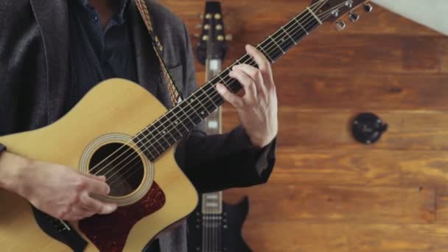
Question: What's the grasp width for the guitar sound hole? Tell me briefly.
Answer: roughly 0.10 metres

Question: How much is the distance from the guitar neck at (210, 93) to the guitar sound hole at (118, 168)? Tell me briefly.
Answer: Roughly 0.23 metres.

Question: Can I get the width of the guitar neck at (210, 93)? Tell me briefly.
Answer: Just about 0.05 metres.

